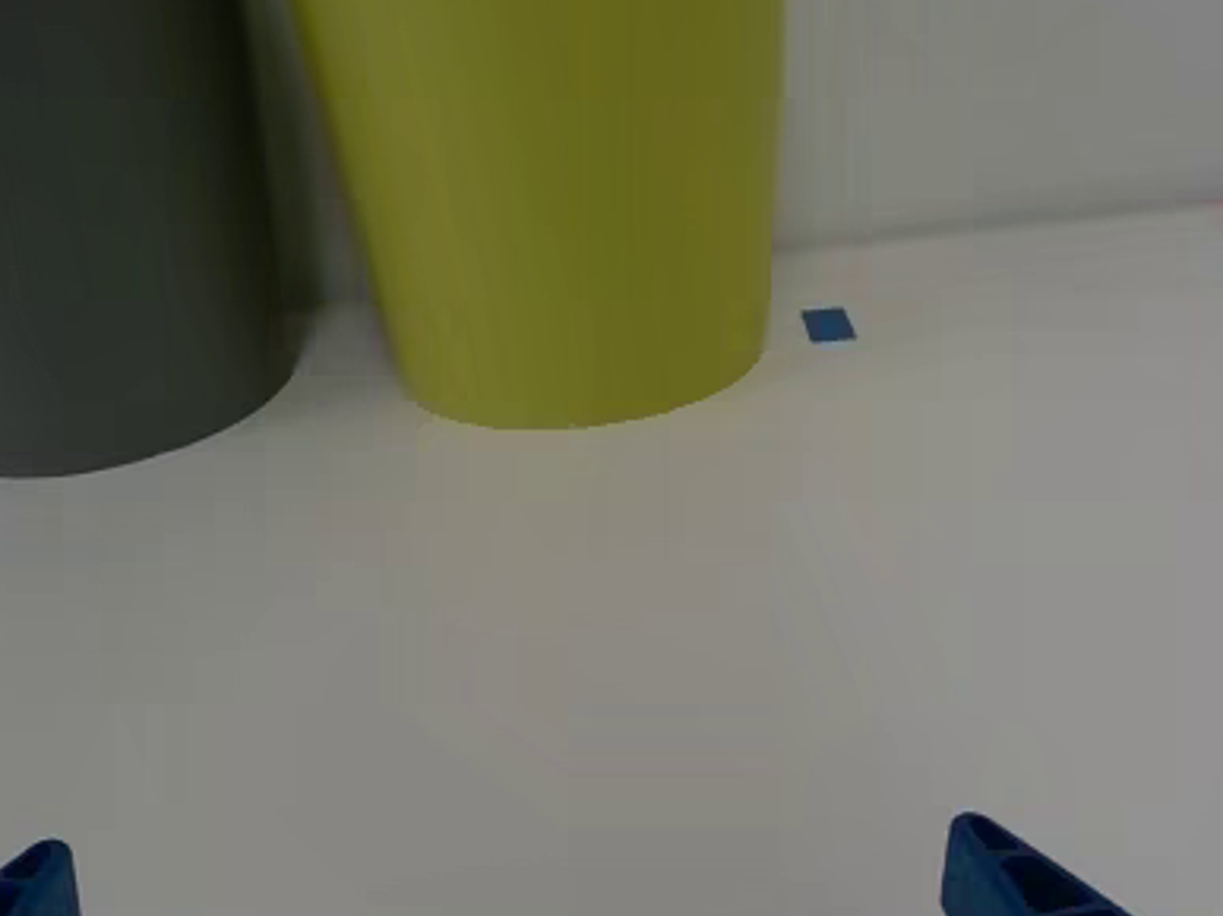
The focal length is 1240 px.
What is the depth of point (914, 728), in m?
0.300
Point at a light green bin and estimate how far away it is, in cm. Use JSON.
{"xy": [560, 77], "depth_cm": 39.9}
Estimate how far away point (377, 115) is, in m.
0.430
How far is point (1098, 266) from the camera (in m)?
0.552
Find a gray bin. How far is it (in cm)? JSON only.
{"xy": [45, 159], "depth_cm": 42.7}
